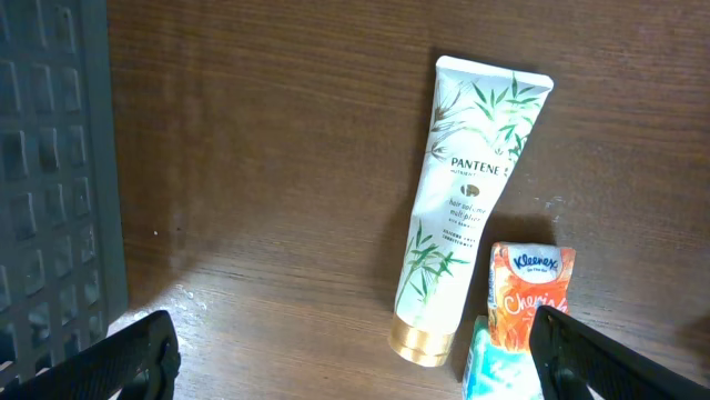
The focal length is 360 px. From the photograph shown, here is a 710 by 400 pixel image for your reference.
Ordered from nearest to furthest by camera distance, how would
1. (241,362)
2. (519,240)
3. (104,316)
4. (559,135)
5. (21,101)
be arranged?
(21,101) < (559,135) < (519,240) < (104,316) < (241,362)

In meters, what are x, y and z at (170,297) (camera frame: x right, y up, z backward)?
(-0.172, -0.089, -0.331)

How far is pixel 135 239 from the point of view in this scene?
1.050 ft

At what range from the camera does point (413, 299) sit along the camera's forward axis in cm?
25.7

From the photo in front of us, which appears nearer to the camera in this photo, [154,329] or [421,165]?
[154,329]

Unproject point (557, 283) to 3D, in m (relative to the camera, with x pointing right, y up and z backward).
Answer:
(0.140, -0.058, -0.249)

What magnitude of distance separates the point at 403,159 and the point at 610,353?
21.1 cm

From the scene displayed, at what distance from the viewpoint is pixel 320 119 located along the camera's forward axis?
0.273 metres

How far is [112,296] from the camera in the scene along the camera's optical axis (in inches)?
12.26

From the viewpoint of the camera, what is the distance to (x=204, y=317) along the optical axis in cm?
33.1

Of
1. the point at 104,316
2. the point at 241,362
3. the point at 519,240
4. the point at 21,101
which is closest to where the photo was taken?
the point at 21,101

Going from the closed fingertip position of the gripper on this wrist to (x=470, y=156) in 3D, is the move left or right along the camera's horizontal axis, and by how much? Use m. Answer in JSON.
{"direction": "right", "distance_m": 0.076}

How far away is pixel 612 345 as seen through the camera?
2.91 inches

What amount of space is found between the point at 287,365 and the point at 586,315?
0.258 meters

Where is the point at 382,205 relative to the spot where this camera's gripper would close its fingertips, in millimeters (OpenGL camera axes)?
(21, 31, -187)

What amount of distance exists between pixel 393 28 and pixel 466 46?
0.052 metres

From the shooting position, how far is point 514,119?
0.231 meters

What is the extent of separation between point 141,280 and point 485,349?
305 mm

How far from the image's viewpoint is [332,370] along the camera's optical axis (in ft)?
1.074

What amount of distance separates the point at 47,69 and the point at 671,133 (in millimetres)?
406

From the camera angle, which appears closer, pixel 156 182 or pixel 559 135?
pixel 559 135

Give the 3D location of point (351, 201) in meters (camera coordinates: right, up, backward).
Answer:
(-0.004, -0.001, -0.285)

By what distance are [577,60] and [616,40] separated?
2.5cm

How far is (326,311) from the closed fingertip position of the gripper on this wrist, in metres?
0.227

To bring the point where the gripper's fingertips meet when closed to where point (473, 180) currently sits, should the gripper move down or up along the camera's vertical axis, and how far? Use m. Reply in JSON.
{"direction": "up", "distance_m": 0.047}

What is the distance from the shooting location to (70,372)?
0.207ft
